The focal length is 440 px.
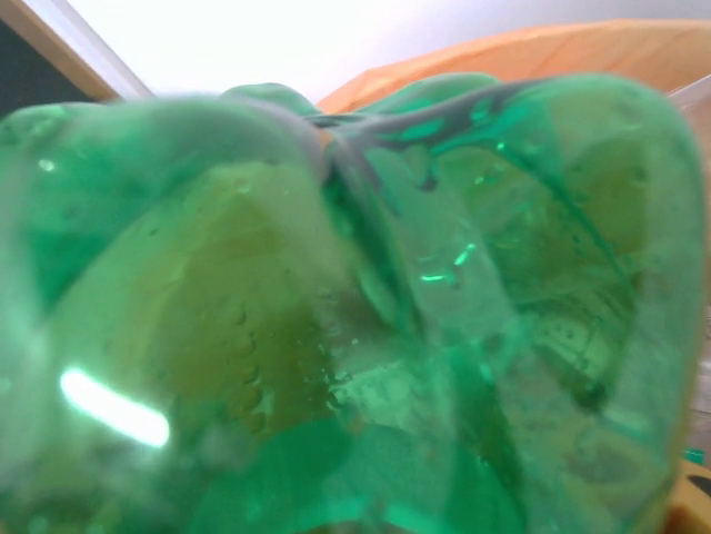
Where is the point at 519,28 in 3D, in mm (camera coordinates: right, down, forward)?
(142, -200, 369)

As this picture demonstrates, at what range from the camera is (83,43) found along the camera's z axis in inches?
21.25

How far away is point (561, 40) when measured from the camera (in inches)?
5.40

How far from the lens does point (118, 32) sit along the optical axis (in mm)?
509

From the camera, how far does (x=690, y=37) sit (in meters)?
0.128

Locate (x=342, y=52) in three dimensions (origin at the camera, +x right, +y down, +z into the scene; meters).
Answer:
(-0.010, -0.215, 0.444)

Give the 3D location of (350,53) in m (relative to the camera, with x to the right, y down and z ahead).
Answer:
(-0.002, -0.213, 0.442)

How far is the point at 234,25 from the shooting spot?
1.472 ft

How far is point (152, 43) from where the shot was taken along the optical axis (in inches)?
20.14

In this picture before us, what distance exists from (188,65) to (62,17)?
0.146m

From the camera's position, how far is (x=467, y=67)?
0.475 ft

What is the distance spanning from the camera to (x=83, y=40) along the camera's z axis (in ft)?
1.757

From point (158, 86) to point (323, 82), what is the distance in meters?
0.256

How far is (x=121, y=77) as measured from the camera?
587 mm

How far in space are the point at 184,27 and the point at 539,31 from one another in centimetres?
45.0

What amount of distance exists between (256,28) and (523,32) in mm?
379
